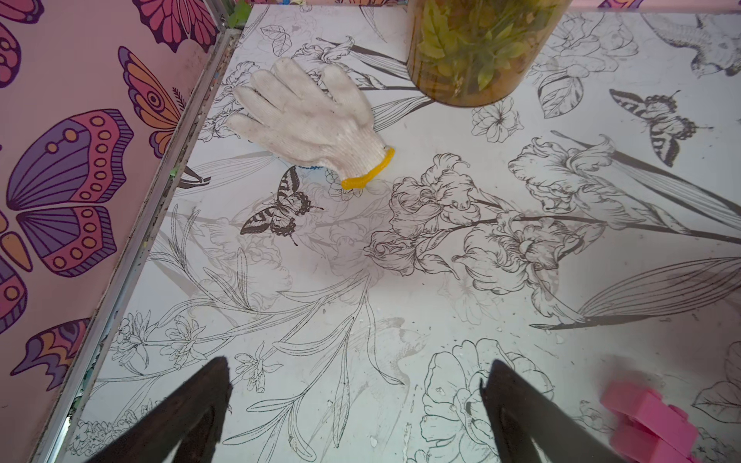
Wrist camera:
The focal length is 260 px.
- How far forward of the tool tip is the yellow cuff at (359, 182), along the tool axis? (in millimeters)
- roughly 196 mm
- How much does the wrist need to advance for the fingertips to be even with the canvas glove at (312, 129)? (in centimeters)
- roughly 25.7 cm
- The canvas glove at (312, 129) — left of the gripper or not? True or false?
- true
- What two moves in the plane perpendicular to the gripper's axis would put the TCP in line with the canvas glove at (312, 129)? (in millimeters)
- left 54 mm and up 46 mm
